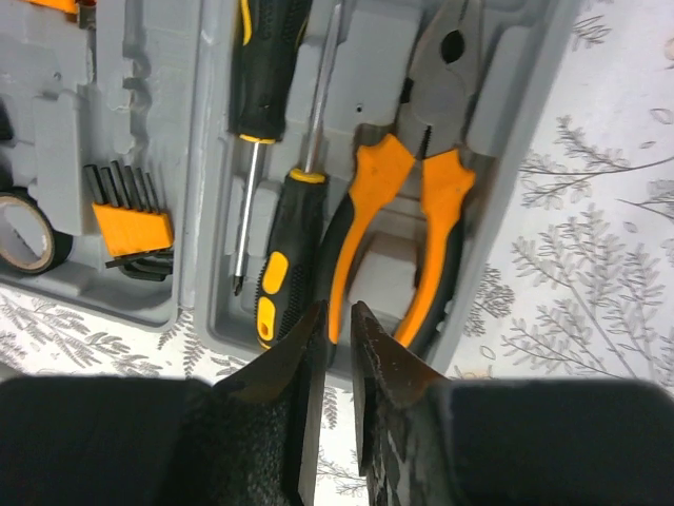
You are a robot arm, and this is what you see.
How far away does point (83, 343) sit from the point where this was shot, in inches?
Maybe 9.8 in.
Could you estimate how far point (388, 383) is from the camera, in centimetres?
7.5 cm or so.
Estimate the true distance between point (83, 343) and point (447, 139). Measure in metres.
About 0.237 m apart.
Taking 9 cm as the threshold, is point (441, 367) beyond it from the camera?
yes
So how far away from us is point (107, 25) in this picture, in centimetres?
That's 16.3 cm.
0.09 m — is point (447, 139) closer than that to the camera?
no
